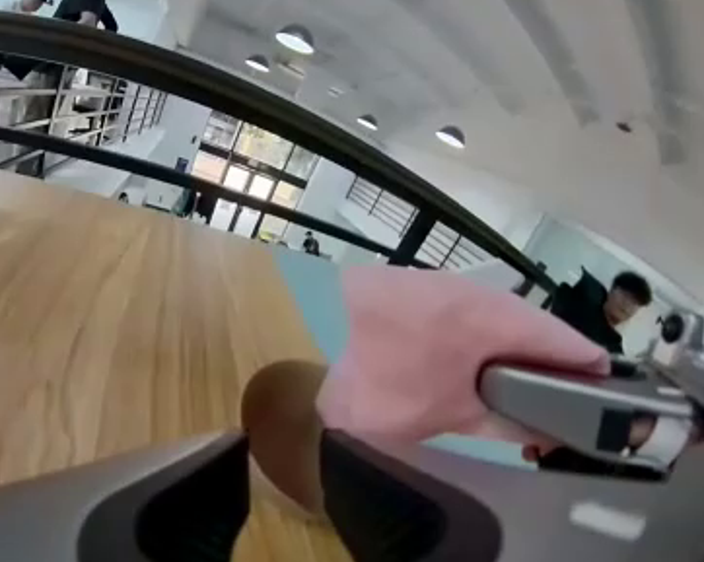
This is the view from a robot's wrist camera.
Please determine whether the spot at (473, 253) is closer to the camera than the spot at (61, 325). Yes or no? -> No
How far is the spot at (314, 279) from me, looking through this camera? -> 20.5in
Estimate the distance that separates the spot at (61, 325) and the spot at (526, 84). -> 237.1in
distance the spot at (22, 407) and the spot at (473, 253) -> 249.2in
From this vantage point, how far off is the spot at (22, 407)? -> 3.8in
Is the spot at (82, 181) in excess of 200in from the lens? Yes or no? -> No
